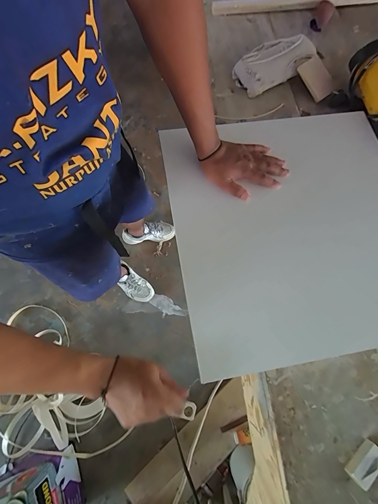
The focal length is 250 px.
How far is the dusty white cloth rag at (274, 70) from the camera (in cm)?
58.6
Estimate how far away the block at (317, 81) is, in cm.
57.6
